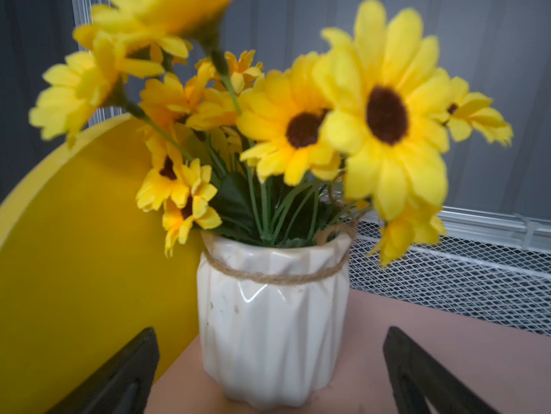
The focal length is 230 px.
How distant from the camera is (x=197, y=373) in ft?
0.43

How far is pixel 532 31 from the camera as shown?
239mm

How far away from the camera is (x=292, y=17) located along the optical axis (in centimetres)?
31.1

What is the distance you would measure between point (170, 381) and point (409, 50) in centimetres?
17.6

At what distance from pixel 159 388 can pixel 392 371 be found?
0.391 feet

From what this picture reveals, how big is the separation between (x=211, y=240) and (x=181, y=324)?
0.07m

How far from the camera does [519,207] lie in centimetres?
27.4

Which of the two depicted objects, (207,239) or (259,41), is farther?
(259,41)

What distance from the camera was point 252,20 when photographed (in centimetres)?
32.3

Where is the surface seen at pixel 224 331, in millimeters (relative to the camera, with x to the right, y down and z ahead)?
(-25, 55, 110)

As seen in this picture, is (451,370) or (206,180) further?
(451,370)

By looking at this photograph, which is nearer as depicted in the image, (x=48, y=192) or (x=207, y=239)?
(x=48, y=192)

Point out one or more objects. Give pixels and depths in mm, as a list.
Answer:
- pink top shelf (458, 358): 154 mm
- twine (272, 277): 98 mm

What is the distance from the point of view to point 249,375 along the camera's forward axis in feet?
0.36

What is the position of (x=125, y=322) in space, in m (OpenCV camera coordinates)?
(-0.070, 0.050, 0.105)

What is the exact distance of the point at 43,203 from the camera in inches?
2.87

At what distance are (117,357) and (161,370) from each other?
7.0 cm

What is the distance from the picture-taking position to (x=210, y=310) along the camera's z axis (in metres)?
0.11
